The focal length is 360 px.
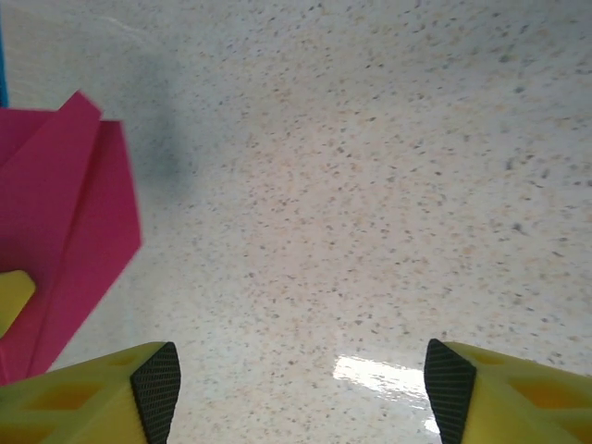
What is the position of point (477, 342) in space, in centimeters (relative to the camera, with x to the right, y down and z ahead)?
(9.9, 6.4, 19.6)

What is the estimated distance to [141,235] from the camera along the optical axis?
277mm

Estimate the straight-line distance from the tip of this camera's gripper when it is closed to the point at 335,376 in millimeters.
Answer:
177

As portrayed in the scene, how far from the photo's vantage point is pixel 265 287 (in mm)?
285

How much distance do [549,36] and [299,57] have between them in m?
0.146

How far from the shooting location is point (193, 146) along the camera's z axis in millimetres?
323

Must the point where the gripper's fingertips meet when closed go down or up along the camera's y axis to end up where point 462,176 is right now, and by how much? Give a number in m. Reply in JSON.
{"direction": "up", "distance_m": 0.061}

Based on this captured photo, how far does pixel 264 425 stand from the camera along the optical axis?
0.298 m

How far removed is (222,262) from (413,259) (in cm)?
16.6

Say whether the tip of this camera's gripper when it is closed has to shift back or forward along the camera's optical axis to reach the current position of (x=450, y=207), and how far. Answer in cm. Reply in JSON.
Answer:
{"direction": "forward", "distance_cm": 10.6}

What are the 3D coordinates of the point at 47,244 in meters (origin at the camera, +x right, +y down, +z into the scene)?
(-0.157, 0.012, 0.226)

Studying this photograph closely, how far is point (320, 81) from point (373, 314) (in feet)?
0.515

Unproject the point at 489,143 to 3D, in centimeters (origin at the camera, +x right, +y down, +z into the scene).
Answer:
(9.9, -4.2, 18.6)

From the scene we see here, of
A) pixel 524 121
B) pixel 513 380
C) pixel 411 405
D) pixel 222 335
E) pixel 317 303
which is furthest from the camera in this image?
pixel 222 335

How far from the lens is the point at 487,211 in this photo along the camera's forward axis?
18.9 cm

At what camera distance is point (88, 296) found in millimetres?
248

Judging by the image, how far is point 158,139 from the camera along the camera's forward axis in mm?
353

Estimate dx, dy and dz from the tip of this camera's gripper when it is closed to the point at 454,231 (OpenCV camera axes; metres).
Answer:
(0.085, -0.031, 0.106)

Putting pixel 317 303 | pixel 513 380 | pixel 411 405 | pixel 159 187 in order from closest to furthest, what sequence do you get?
pixel 513 380 < pixel 411 405 < pixel 317 303 < pixel 159 187

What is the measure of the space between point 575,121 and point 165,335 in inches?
14.70

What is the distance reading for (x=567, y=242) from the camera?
17.0 cm

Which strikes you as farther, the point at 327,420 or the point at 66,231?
the point at 327,420

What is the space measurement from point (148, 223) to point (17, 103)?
400 millimetres

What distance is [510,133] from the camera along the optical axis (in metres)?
0.180

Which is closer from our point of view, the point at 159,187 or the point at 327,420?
the point at 327,420

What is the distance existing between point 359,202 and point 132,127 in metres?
0.274

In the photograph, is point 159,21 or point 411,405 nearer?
point 411,405
